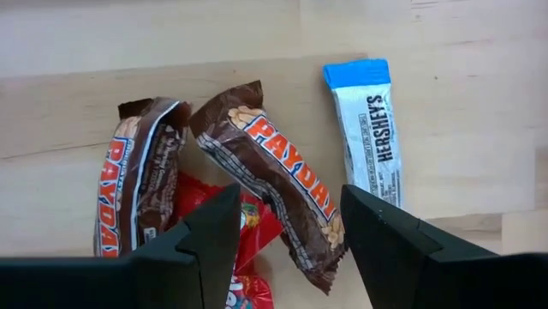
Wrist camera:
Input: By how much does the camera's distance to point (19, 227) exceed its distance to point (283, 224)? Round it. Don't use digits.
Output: two centimetres
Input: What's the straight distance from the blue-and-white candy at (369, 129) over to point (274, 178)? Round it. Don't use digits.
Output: five centimetres
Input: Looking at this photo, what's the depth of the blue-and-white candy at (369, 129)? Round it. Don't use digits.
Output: thirteen centimetres
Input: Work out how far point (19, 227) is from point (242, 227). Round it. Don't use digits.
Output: twelve centimetres
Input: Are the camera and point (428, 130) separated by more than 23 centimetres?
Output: no
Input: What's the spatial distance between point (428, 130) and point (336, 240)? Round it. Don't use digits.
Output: seven centimetres
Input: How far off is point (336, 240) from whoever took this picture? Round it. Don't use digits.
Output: twelve centimetres
